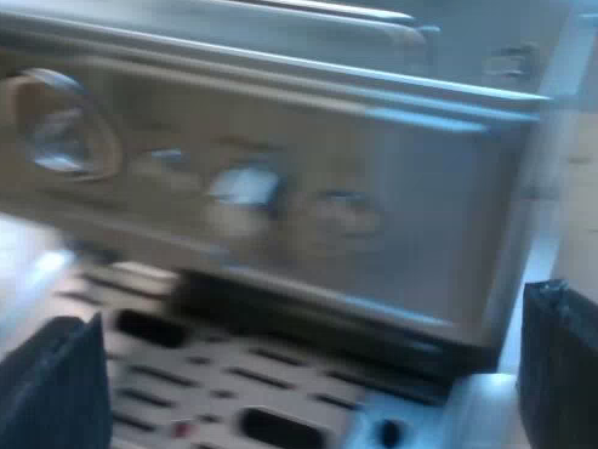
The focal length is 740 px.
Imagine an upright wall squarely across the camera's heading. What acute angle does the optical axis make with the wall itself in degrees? 43
